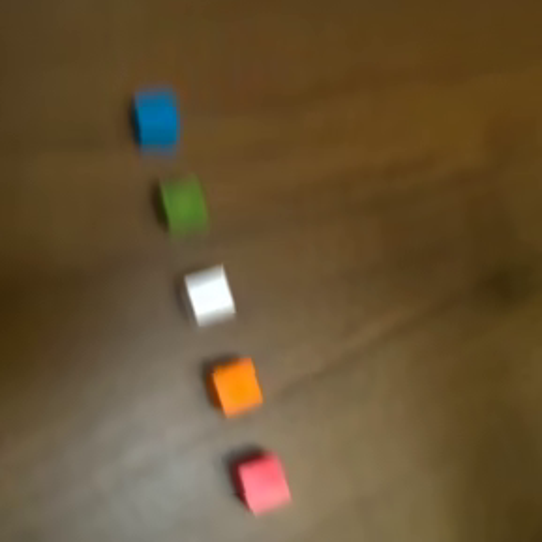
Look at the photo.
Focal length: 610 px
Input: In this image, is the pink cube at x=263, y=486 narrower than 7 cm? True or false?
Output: true
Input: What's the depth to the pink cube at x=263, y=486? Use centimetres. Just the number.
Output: 37.5
